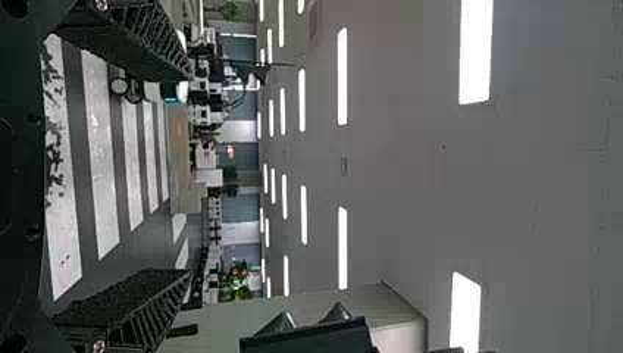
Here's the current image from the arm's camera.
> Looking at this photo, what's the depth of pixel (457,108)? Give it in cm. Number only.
218.6
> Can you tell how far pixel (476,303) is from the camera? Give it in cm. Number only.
207.0
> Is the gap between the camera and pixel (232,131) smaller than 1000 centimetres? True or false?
false
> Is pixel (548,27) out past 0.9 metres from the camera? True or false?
true
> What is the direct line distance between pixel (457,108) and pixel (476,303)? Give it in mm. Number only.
1312
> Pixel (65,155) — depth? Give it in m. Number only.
2.281
